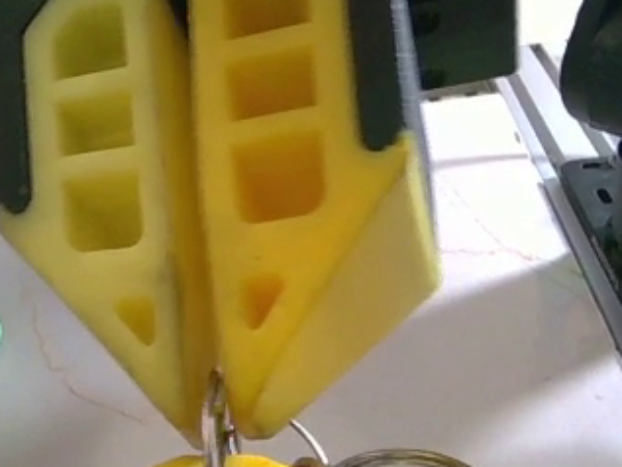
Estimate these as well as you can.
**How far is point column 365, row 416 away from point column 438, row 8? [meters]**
Around 0.251 meters

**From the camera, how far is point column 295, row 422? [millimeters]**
Around 356 millimeters

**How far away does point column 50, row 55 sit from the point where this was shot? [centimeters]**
Around 9.9 centimeters

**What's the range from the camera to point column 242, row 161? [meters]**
Around 0.093 meters

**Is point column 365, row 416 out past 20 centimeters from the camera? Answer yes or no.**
Yes

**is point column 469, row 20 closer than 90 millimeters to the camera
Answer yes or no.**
No

